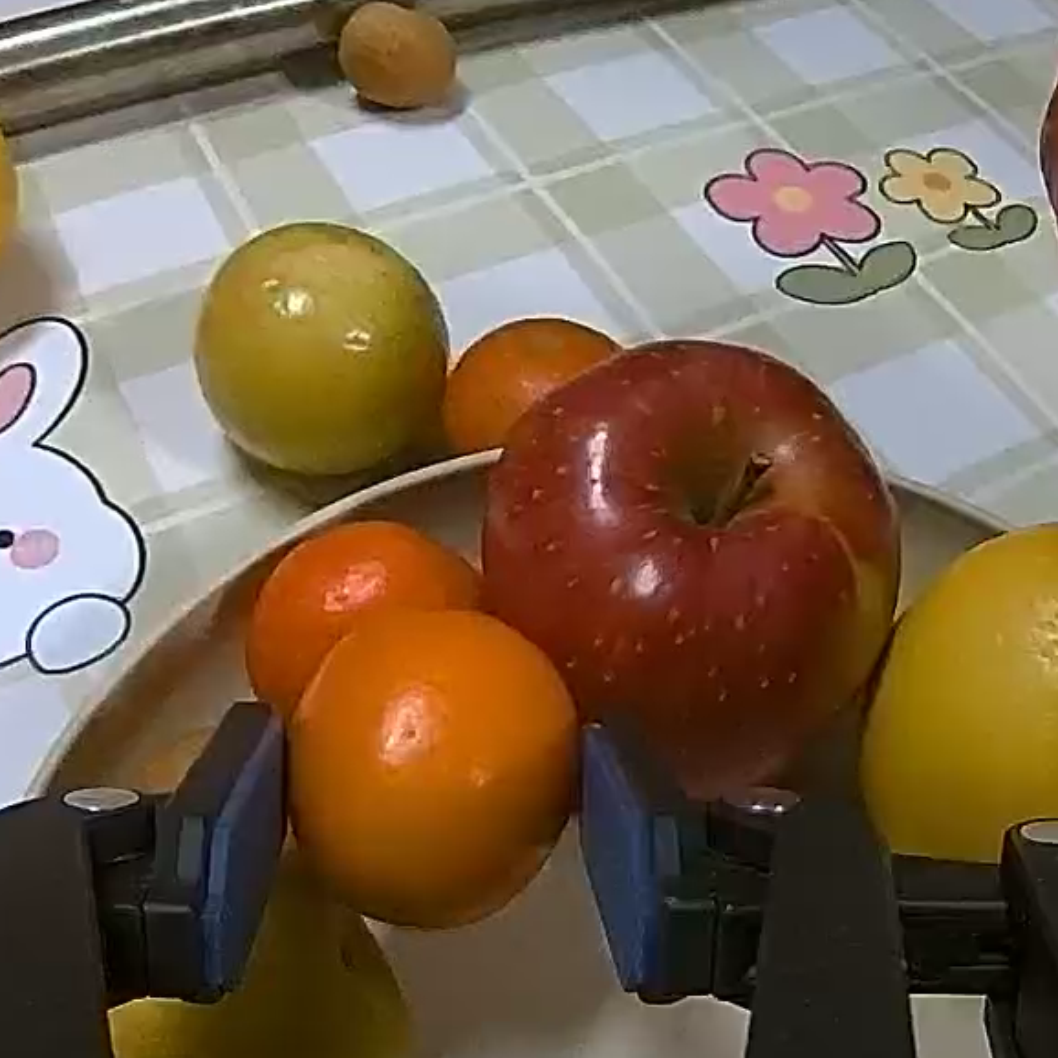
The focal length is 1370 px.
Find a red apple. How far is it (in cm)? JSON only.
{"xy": [690, 528], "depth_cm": 17.2}
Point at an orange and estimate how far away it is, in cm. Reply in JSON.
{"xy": [436, 725], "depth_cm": 13.2}
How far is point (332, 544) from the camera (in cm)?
19.9
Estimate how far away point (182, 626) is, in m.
0.200
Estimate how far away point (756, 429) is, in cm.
18.1
